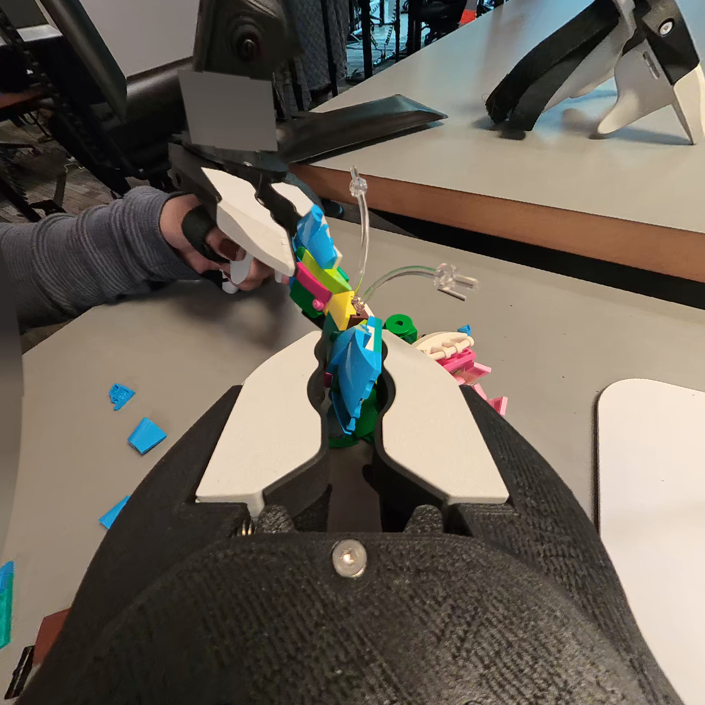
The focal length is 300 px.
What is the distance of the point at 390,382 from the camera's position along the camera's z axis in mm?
97

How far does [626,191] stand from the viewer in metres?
0.22

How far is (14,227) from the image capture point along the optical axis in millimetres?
256

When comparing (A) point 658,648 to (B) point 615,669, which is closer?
(B) point 615,669

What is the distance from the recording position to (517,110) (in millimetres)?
268

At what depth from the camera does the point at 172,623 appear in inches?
1.69

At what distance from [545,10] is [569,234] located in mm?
855

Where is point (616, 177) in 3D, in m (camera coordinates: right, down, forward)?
(0.205, -0.136, 0.229)

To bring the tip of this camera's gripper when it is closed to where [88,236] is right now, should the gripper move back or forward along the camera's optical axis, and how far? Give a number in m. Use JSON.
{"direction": "forward", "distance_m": 0.104}

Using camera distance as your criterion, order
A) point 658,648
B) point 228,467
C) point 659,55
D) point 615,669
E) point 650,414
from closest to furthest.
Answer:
point 615,669 → point 228,467 → point 658,648 → point 650,414 → point 659,55

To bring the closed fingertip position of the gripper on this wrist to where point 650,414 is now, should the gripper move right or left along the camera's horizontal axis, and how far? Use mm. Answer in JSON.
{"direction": "right", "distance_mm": 166}

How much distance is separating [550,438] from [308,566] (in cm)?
16.8

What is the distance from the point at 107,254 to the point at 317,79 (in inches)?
83.86

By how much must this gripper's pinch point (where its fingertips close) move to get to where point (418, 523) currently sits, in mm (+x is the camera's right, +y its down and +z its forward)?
(13, 41, -87)

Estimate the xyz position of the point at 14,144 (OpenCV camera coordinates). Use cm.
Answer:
(-310.4, -191.6, 271.9)

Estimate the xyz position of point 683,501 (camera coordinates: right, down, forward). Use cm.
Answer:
(15.6, 7.0, 13.9)

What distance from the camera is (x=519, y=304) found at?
0.23m

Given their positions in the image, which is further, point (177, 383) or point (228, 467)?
point (177, 383)

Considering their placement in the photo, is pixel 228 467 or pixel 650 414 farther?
pixel 650 414

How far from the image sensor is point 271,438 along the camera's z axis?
7.6cm

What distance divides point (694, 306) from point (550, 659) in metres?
0.28

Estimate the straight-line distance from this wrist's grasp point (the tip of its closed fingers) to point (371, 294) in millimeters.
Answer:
113

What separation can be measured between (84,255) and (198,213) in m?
0.14

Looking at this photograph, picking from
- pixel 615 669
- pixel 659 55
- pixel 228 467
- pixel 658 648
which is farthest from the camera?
pixel 659 55

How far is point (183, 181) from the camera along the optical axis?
0.560 ft

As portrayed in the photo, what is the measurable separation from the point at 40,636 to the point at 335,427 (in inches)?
6.79

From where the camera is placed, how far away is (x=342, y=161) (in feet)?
0.98
